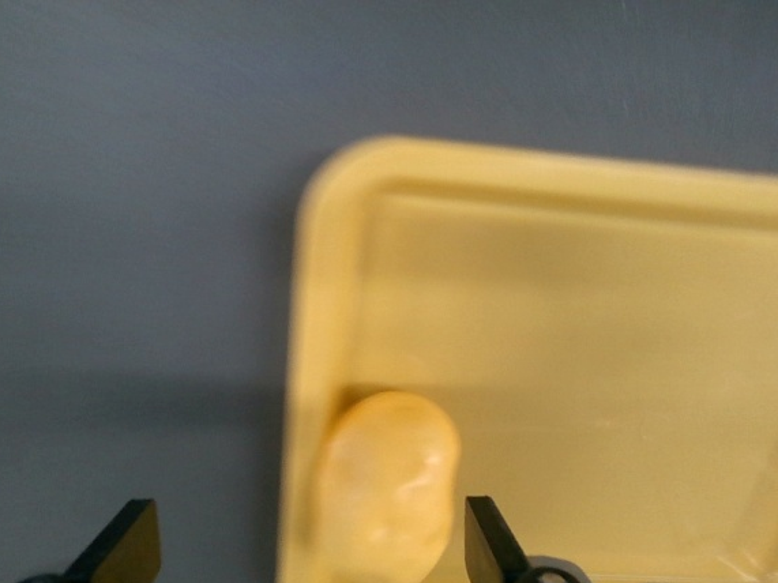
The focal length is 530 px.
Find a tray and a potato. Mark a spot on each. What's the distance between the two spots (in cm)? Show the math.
Tray: pixel (562, 341), depth ≈ 26.1 cm
Potato: pixel (391, 491), depth ≈ 23.4 cm
Gap in the image plane ≈ 10.9 cm
Depth gap = 26.1 − 23.4 = 2.7 cm
Distance = √(gap in the image plane² + depth gap²) = √(10.9² + 2.7²) = 11.2 cm
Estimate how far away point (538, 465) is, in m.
0.286
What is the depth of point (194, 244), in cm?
23.8
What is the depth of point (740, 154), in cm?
23.6
